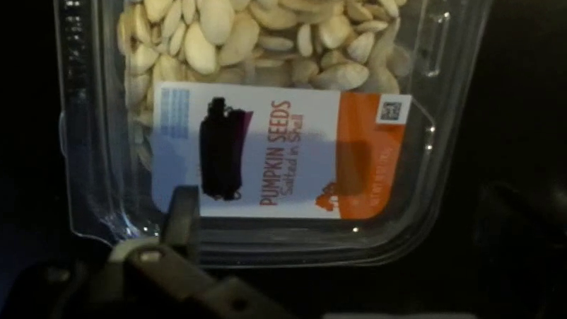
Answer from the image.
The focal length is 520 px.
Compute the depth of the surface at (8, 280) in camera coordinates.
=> approximately 28.2 cm
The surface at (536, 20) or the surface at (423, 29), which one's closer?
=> the surface at (423, 29)
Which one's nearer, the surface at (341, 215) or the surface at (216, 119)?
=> the surface at (216, 119)
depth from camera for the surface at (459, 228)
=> approximately 32.3 cm
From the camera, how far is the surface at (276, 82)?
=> approximately 21.1 cm
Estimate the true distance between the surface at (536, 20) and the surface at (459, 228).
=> approximately 12.6 cm
